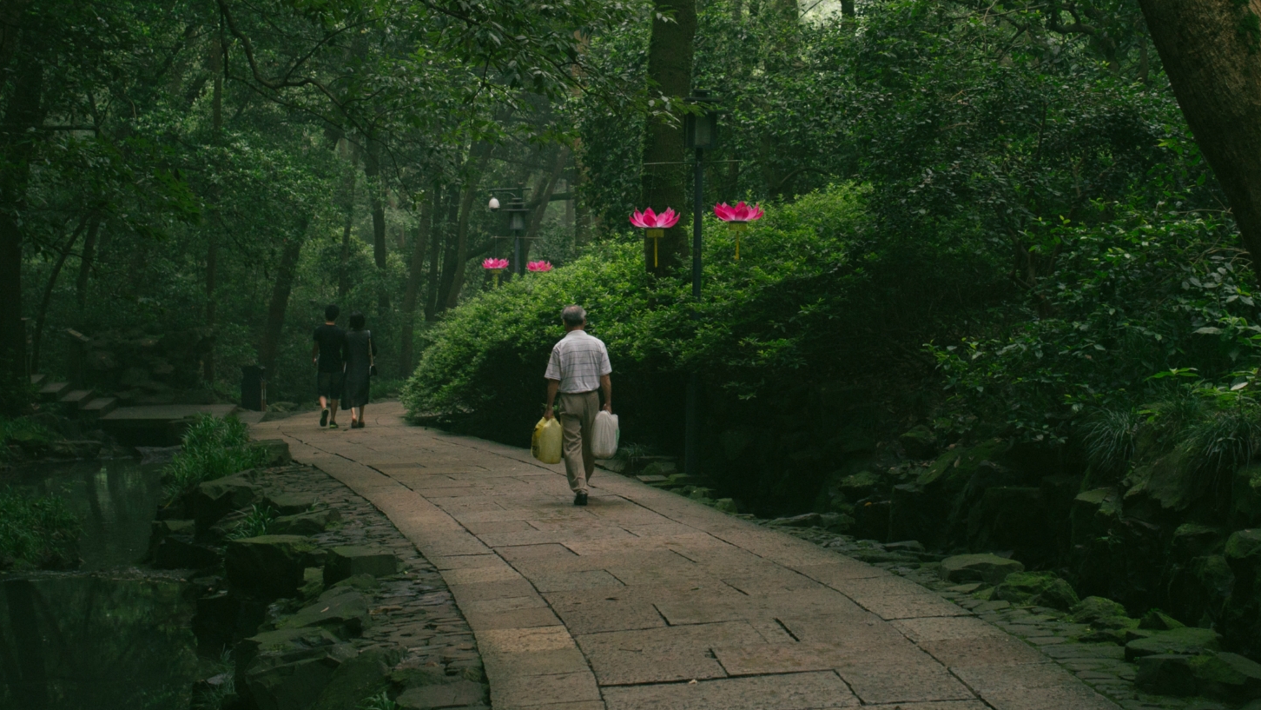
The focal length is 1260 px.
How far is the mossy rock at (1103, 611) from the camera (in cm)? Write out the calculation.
Endpoints: (1074, 605), (1137, 625)
True size ≈ 31.6 cm
Size in pixels = √((1137 − 1074)² + (625 − 605)²) = 66 px
Distance = focal length × true size ÷ size in pixels = 1260 × 31.6 ÷ 66 = 603.3 cm
